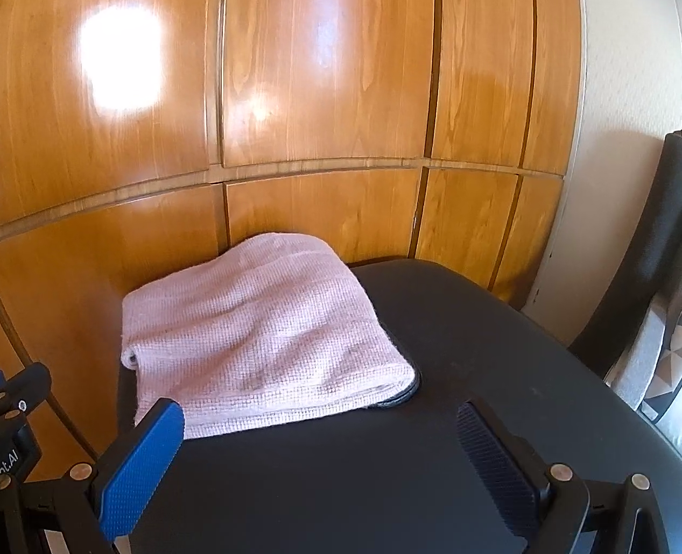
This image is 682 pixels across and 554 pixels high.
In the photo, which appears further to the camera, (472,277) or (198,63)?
(472,277)

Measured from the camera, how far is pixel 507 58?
1.741ft

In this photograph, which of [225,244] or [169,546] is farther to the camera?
[225,244]

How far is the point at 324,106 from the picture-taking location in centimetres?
39.8

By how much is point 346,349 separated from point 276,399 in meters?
0.09

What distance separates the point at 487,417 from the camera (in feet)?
0.28

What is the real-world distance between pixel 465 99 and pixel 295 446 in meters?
0.61

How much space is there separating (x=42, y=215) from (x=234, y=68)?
276 millimetres

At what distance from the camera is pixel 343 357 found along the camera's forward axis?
0.31m

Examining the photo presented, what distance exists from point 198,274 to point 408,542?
1.168 feet

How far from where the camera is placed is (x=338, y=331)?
33.1cm

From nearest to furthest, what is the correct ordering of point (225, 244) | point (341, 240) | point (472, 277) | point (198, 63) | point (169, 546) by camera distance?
point (169, 546), point (198, 63), point (225, 244), point (341, 240), point (472, 277)

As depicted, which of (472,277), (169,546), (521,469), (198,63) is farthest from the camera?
(472,277)

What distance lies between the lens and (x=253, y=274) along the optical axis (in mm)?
376

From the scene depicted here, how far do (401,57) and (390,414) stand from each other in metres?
0.48

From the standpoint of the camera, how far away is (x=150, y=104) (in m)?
0.28

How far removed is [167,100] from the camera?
11.45 inches

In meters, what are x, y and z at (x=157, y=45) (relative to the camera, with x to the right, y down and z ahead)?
(-0.184, -0.252, 0.251)

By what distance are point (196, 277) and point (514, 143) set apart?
27.90 inches

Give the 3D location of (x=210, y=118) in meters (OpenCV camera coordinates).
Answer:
(-0.144, -0.184, 0.330)

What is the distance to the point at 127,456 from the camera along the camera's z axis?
0.06 metres

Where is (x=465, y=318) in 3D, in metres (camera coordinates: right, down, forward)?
(0.174, 0.054, 0.442)

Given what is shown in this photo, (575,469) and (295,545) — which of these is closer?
(295,545)
